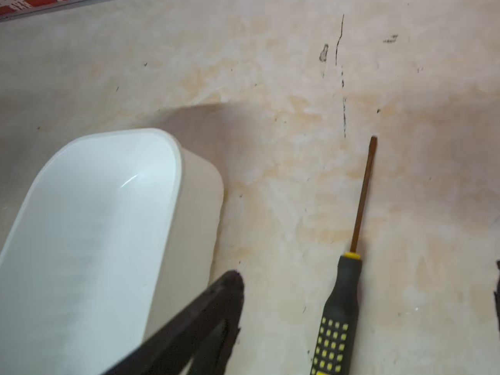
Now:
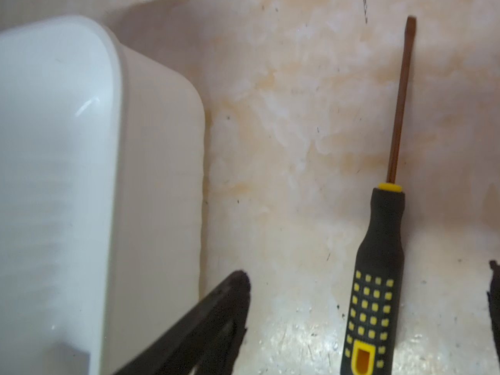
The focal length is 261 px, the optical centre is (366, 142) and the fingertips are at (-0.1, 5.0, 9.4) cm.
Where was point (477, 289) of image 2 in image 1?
[411, 337]
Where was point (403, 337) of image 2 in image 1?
out of view
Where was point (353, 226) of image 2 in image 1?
[324, 285]
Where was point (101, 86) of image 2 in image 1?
[154, 171]
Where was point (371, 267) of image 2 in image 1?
[333, 314]
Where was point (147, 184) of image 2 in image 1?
[181, 246]
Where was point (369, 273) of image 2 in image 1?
[331, 319]
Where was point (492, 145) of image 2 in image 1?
[422, 228]
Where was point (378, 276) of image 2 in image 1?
[338, 321]
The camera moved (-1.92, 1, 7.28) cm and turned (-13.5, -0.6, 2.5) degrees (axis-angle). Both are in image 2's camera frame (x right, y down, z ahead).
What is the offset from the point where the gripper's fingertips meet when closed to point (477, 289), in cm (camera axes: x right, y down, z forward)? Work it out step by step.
Same point in image 1: (411, 337)
Lens distortion: small
With the camera's turn undone = (411, 337) rotated by (13.5, 0.6, -2.5) degrees = (414, 253)
Parallax in x = 414 - 477 = -63 px
Pixels from centre = 414 - 366 = 48 px
Depth = (focal length * move right - pixels from centre * move ahead) / parallax = (261 * (-1.92) - 48 * 7.28) / (-63) = (-501.12 - 349.44) / (-63) = -850.56 / (-63) = 13.5 cm
Right of the camera: about 5.7 cm
Down from the camera: about 7.1 cm
Offset = (right, down, depth) - fingertips = (5.7, 7.1, 13.5) - (-0.1, 5.0, 9.4) = (5.8, 2.1, 4.1) cm
Between the fingers? no
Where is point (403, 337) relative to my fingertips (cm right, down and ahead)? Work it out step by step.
Same point in image 1: out of view, so can't triangulate
Depth by eye: about 14.2 cm
Right of the camera: about 2.0 cm
Down from the camera: about 10.0 cm
Offset = (right, down, depth) - fingertips = (2.0, 10.0, 14.2) - (-0.1, 5.0, 9.4) = (2.1, 5.0, 4.8) cm
Between the fingers? no
